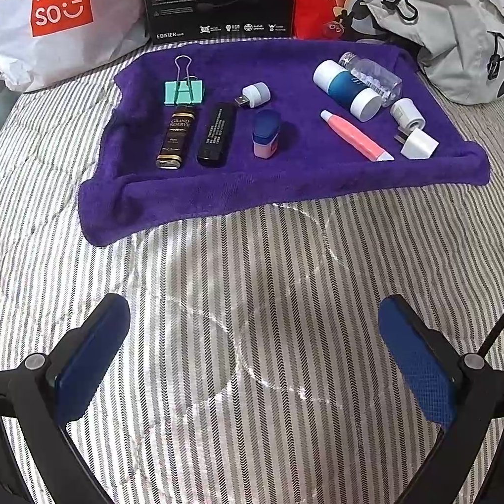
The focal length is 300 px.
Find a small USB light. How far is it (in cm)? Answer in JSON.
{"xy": [257, 94], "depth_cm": 29.3}
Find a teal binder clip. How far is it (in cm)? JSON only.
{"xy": [184, 86], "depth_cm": 30.2}
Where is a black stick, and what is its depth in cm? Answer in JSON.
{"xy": [216, 134], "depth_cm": 27.3}
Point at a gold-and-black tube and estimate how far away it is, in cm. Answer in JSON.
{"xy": [175, 137], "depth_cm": 27.2}
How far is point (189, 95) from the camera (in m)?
0.304
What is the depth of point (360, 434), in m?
0.156
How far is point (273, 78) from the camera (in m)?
0.336
